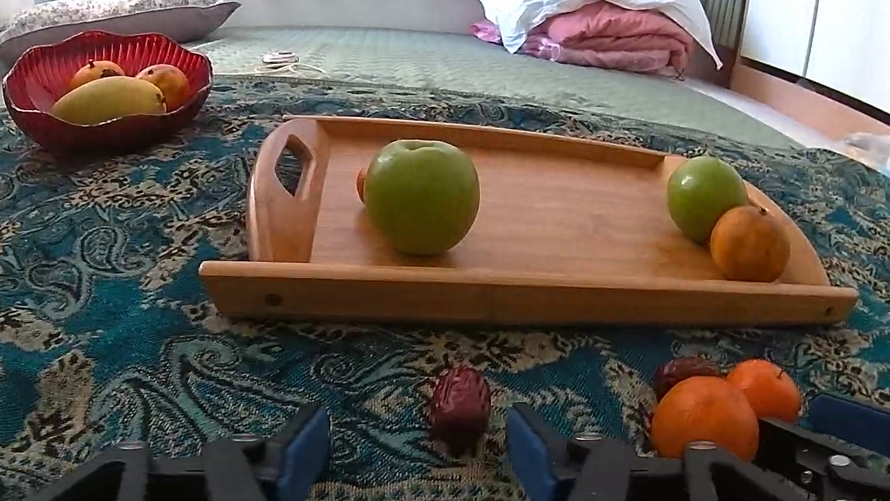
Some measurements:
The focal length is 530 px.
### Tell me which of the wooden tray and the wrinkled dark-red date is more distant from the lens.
the wooden tray

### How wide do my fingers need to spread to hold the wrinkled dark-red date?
2.0 centimeters

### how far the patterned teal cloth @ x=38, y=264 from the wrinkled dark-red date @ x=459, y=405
24.9 centimeters

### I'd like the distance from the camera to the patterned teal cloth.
24.2 centimeters

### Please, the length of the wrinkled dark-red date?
3.2 centimeters

